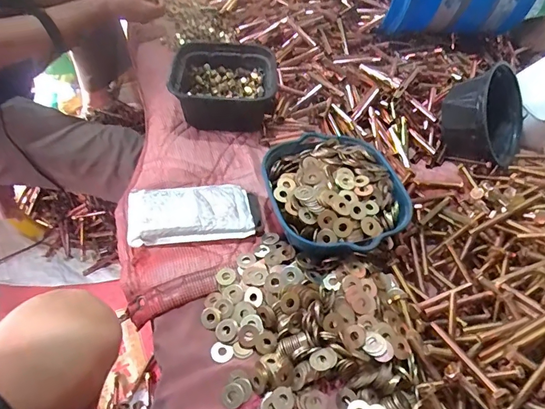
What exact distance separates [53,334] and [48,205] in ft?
2.65

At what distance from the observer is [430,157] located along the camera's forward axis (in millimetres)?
700

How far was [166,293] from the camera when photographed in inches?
19.23

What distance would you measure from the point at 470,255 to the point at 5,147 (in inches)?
33.26

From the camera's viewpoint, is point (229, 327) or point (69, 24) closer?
point (229, 327)

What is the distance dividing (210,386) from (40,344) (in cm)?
17.4

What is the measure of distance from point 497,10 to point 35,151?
959 millimetres

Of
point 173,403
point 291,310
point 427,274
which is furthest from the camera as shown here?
point 427,274

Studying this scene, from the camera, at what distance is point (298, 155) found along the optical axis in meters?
0.59

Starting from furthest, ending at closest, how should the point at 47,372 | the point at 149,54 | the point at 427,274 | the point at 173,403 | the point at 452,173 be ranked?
the point at 149,54, the point at 452,173, the point at 427,274, the point at 173,403, the point at 47,372

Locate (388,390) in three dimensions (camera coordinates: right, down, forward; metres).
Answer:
(0.124, 0.199, 0.433)

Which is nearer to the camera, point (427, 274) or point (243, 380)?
point (243, 380)

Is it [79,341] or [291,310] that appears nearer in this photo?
[79,341]

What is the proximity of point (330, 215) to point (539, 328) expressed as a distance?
0.818ft

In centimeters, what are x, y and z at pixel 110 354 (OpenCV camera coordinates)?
(-16.4, 15.2, 41.0)

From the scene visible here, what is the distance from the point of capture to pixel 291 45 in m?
0.83

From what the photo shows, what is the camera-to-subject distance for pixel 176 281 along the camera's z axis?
49.8cm

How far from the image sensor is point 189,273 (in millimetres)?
507

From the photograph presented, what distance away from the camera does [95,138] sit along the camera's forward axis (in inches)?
33.78

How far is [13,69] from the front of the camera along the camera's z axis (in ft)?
2.34

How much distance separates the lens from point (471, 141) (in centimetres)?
70.3

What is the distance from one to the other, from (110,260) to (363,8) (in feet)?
2.76

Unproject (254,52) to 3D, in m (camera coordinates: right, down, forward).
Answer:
(-0.033, -0.272, 0.726)
